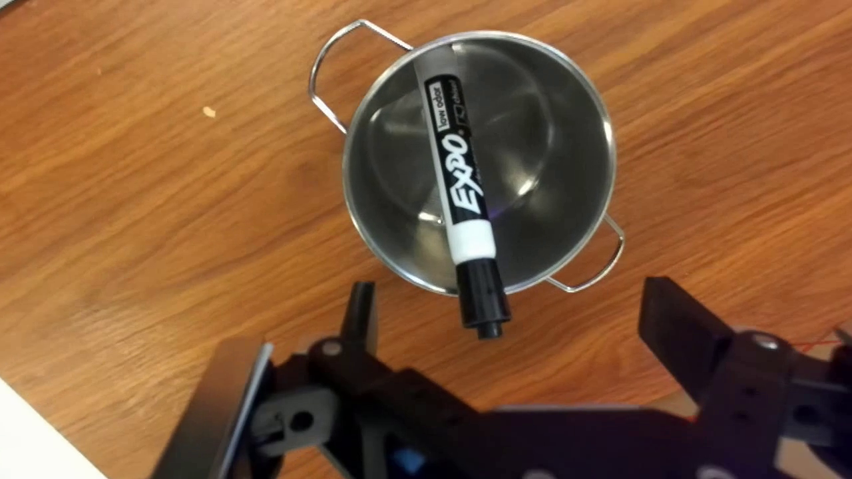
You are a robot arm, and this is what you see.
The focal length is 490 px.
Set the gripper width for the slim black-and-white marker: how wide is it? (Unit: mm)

15

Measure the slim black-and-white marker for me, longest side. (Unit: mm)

103

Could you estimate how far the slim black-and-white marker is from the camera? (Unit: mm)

154

